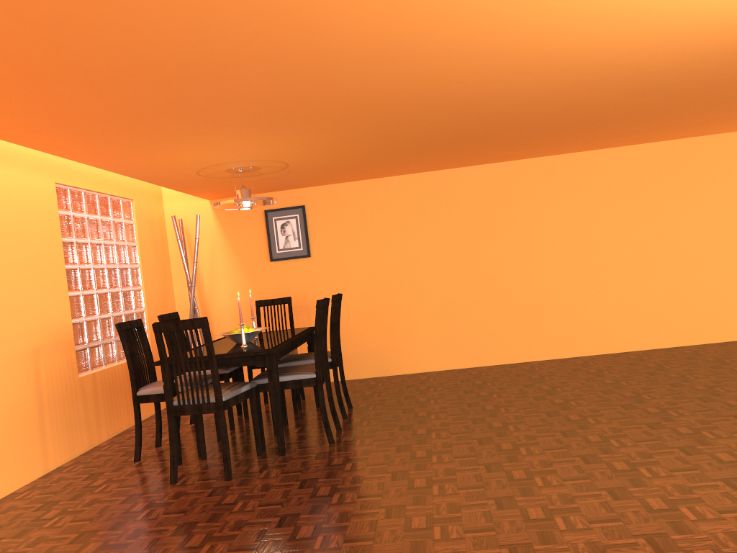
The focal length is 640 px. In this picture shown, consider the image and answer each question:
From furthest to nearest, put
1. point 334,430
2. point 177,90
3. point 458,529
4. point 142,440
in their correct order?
point 142,440
point 334,430
point 177,90
point 458,529

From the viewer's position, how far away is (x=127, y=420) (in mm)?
4605

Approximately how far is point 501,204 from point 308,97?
2.99 metres

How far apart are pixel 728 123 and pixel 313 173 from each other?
3.15 meters

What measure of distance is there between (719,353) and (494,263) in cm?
183

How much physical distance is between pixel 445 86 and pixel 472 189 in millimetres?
2633

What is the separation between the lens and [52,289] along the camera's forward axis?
153 inches

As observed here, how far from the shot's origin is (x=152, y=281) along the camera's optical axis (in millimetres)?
5290

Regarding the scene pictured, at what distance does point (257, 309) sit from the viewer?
4.94 metres

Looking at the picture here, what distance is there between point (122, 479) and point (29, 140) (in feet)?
5.73

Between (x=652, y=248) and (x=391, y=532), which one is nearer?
(x=391, y=532)

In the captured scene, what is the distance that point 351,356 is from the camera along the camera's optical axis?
5.58 m

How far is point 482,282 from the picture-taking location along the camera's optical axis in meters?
5.46

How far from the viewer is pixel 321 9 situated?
1.88m

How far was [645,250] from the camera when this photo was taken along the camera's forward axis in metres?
5.33

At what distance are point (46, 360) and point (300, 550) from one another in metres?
2.30

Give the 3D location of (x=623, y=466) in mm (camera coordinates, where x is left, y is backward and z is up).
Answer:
(-1058, -2646, -789)

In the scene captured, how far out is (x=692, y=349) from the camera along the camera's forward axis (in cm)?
512

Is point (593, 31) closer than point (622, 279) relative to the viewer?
Yes

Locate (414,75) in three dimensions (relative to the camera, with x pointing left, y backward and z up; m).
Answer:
(-0.19, -2.65, 0.84)

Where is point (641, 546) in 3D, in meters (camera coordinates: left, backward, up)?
(-0.83, -1.94, -0.82)

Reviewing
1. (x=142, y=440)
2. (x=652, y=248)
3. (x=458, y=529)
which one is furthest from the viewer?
(x=652, y=248)

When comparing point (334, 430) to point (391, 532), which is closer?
point (391, 532)
